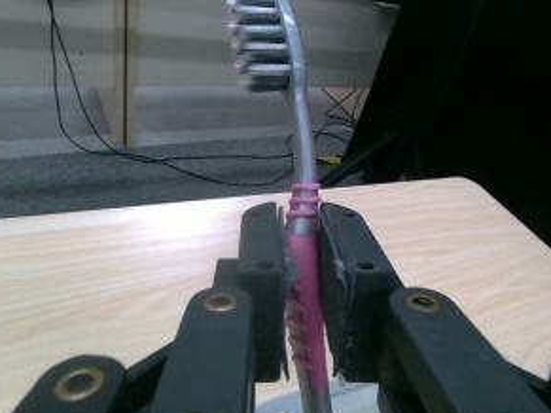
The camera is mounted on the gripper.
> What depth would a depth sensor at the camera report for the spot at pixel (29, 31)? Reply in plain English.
The depth of the spot at pixel (29, 31) is 111 centimetres.
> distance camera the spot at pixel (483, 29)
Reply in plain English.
The distance between the lens and the spot at pixel (483, 29) is 114 centimetres.
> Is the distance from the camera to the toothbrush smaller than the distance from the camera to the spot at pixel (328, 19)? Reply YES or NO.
YES
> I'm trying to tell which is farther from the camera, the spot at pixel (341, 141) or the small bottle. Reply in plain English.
I don't see the small bottle anywhere in the frame.
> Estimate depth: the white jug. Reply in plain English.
I can't answer that: there isn't a white jug in the photo.
